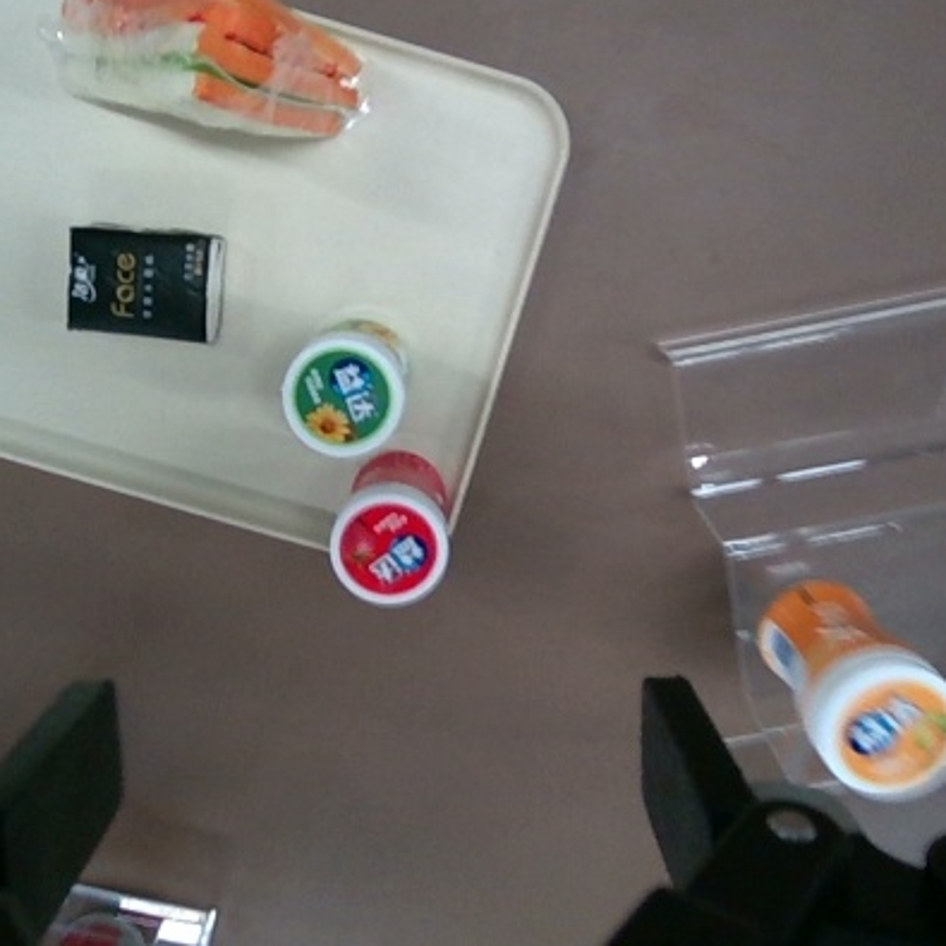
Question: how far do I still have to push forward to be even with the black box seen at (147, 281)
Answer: approximately 0.313 meters

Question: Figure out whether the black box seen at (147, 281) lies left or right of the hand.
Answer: left

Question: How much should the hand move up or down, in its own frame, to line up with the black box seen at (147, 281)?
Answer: up by 0.059 meters

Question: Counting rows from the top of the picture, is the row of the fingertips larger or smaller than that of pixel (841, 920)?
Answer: smaller

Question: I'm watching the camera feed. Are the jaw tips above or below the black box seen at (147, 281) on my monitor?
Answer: below

